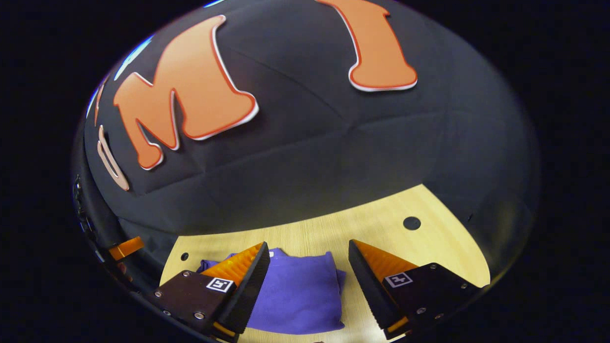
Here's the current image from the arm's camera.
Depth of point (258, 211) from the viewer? Roughly 410 mm.
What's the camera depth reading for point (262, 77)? Maybe 191 mm.
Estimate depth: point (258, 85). That's 198 mm.
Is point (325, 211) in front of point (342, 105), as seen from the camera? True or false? false
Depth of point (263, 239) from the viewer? Roughly 449 mm from the viewpoint.
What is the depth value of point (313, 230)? I'd say 439 mm.
